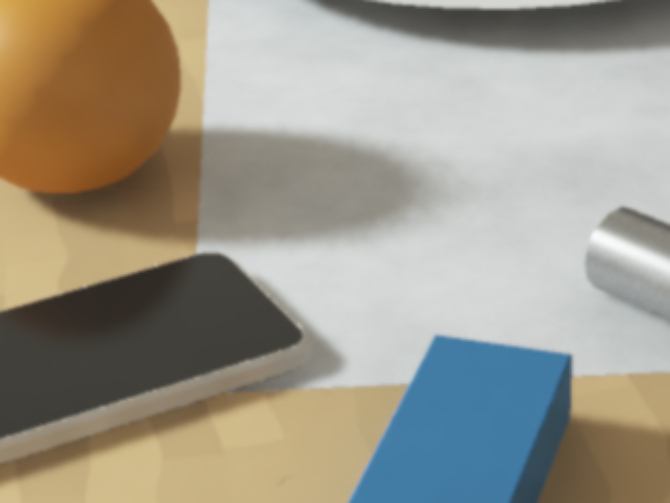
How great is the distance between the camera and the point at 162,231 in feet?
2.13

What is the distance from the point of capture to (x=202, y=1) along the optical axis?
821 millimetres

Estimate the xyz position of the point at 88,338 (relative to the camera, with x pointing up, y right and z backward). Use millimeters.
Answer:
(-26, -73, -578)

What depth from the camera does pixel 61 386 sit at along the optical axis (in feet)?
1.82

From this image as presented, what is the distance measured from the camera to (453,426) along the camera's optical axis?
0.51 meters

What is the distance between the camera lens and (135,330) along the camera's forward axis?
0.58 metres

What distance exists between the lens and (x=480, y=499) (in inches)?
18.98

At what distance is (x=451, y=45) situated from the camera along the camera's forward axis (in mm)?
772

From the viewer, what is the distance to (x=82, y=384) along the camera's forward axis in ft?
1.82

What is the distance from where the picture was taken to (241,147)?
27.60 inches

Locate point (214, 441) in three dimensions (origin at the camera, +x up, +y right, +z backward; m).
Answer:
(-0.053, -0.034, -0.545)

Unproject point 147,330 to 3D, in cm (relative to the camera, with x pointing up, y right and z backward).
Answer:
(-2.3, -5.6, -58.1)
